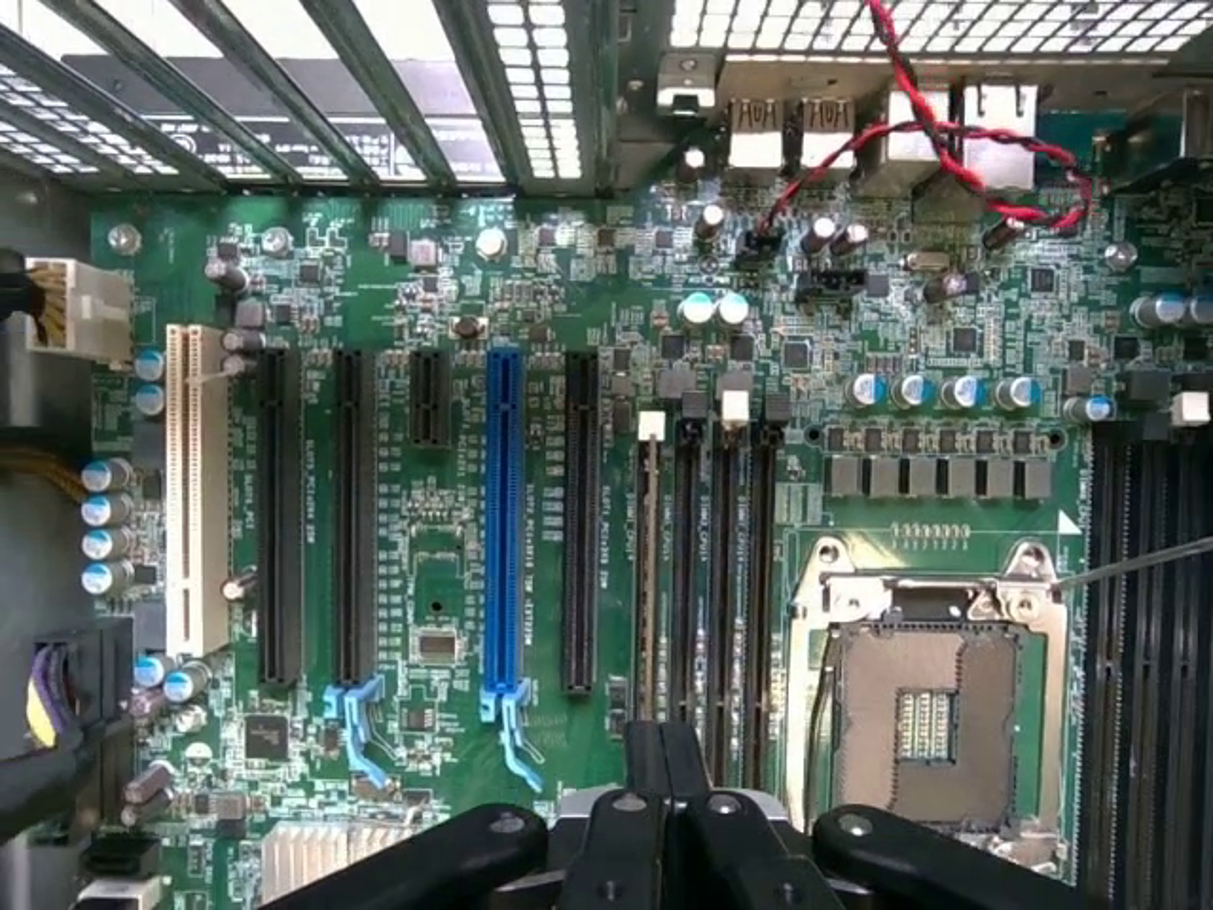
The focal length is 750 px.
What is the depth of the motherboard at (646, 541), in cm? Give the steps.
Actual size ≈ 26.8 cm
Opposite edges: (117, 554), (1086, 531)
Size in pixels = √((1086 − 117)² + (554 − 531)²) = 969 px
Depth = focal length × actual size ÷ size in pixels = 750 × 26.8 ÷ 969 = 20.7 cm
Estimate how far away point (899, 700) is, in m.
0.205
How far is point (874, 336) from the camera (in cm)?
20.4
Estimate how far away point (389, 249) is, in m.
0.202
